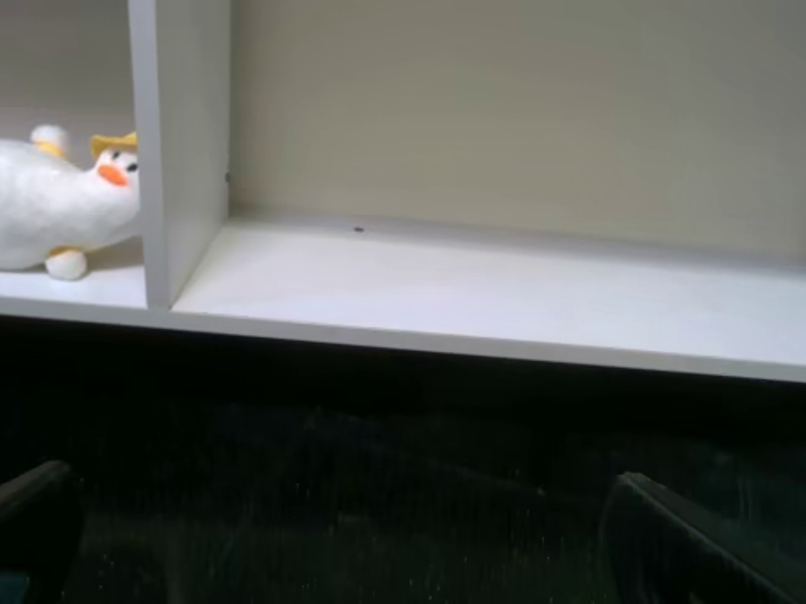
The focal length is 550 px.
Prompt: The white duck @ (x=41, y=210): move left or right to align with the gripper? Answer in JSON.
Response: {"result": "right"}

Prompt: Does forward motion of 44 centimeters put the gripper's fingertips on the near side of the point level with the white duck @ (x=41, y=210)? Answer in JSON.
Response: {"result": false}

